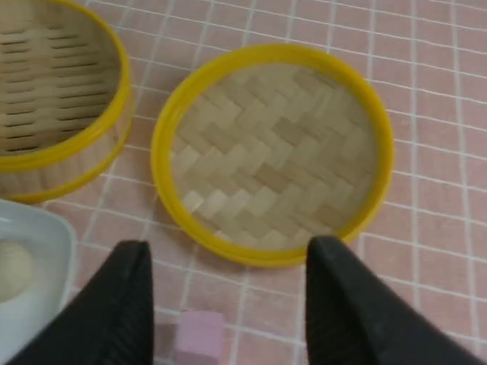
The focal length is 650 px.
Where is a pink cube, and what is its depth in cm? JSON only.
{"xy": [198, 331], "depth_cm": 49.7}
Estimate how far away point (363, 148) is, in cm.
58.4
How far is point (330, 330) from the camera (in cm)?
10.2
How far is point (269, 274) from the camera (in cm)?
56.5
